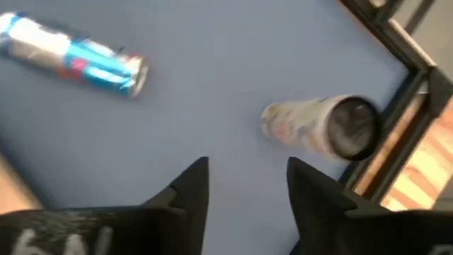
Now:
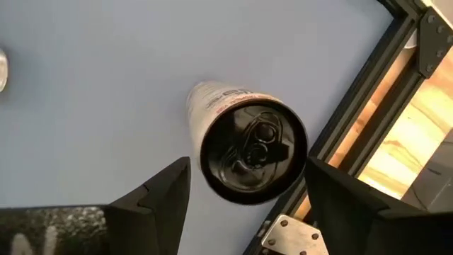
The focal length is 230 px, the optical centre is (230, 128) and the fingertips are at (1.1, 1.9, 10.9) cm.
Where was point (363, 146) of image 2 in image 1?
[389, 169]
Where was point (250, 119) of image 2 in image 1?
[350, 108]
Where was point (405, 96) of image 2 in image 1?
[422, 130]
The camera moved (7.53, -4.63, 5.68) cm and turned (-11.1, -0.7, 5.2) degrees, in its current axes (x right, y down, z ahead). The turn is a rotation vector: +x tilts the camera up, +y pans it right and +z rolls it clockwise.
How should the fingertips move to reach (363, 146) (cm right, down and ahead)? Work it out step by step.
Same point in image 1: (389, 169)
Lens distortion: small
Corrected for the turn = (389, 169) rotated by (11.1, 0.7, -5.2) degrees = (393, 110)
Shift in y = 110 - 146 = -36 px
Pixels from centre = 110 - 128 = -18 px
Depth = (focal length * move down - pixels from centre * move ahead) / shift = (230 * (-4.63) - (-18) * 5.68) / (-36) = (-1064.9 - (-102.24)) / (-36) = -962.66 / (-36) = 26.7 cm
Right of the camera: about 15.7 cm
Down from the camera: about 2.1 cm
Offset = (right, down, depth) - fingertips = (15.7, 2.1, 26.7) - (1.1, 1.9, 10.9) = (14.6, 0.2, 15.8) cm
Between the fingers? no
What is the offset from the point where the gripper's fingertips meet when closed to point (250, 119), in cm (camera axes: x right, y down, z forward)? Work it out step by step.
Same point in image 1: (350, 108)
Lens distortion: small
Corrected for the turn = (350, 108) rotated by (11.1, 0.7, -5.2) degrees = (354, 50)
Shift in x = 354 - 250 = 104 px
Pixels from centre = 354 - 230 = 124 px
Depth = (focal length * move right - pixels from centre * move ahead) / shift = (230 * 7.53 - 124 * 5.68) / 104 = (1731.9 - 704.32) / 104 = 1027.58 / 104 = 9.9 cm
Right of the camera = (x - centre x) * depth / focal length = (250 - 230) * 9.9 / 230 = 0.9 cm
Down from the camera = (y - centre y) * depth / focal length = (119 - 128) * 9.9 / 230 = -0.4 cm
Offset = (right, down, depth) - fingertips = (0.9, -0.4, 9.9) - (1.1, 1.9, 10.9) = (-0.2, -2.3, -1.0) cm
Between the fingers? no
